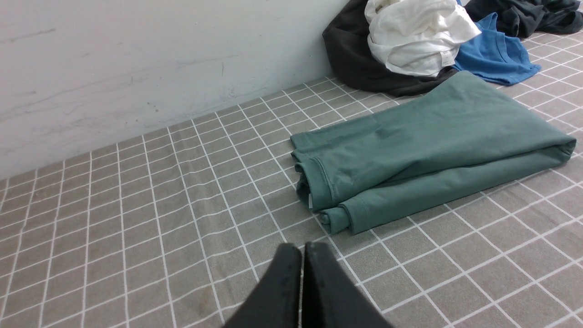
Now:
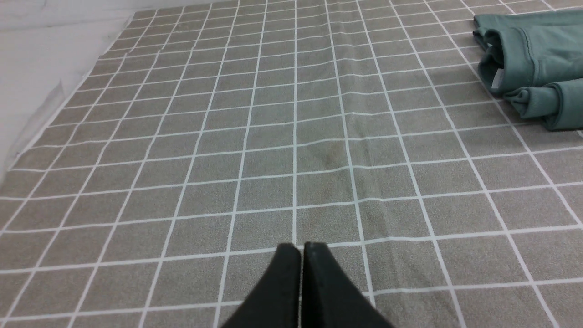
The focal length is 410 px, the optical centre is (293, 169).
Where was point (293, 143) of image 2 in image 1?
[168, 300]
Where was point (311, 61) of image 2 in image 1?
[170, 207]
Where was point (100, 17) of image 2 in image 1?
out of view
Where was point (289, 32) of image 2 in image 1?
[145, 180]
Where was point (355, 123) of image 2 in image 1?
[217, 265]
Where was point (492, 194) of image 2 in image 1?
hidden
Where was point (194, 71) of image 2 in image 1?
[62, 244]
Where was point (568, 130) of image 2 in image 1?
[364, 231]
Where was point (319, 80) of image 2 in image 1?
[180, 227]
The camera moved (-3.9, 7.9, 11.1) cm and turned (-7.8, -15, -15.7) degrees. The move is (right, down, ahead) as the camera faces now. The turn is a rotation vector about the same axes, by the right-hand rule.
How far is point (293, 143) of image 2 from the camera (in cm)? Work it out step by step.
In image 1: (168, 300)
Lens distortion: small
Corrected for the turn = (168, 300) rotated by (7.8, 15, 15.7) degrees = (259, 215)
Disparity in y = 215 - 143 = 72 px
Pixels from centre = 215 - 169 = 46 px
Depth = (focal length × move down - pixels from centre × move ahead) / disparity = (410 × 7.9 - 46 × 11.1) / 72 = (3239 - 510.6) / 72 = 2728.4 / 72 = 37.9 cm
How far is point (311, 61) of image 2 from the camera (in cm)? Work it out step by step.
In image 1: (170, 207)
Lens distortion: small
Corrected for the turn = (170, 207) rotated by (7.8, 15, 15.7) degrees = (282, 132)
Disparity in y = 132 - 61 = 71 px
Pixels from centre = 132 - 169 = -37 px
Depth = (focal length × move down - pixels from centre × move ahead) / disparity = (410 × 7.9 - (-37) × 11.1) / 71 = (3239 - (-410.7)) / 71 = 3649.7 / 71 = 51.4 cm
